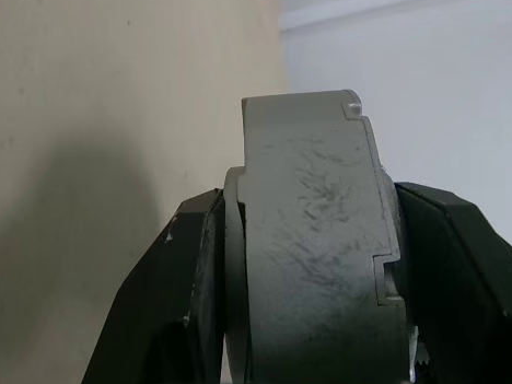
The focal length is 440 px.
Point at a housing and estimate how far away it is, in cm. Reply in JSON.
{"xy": [315, 249], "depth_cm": 7.8}
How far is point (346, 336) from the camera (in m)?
0.07
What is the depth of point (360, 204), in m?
0.08
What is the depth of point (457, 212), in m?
0.07
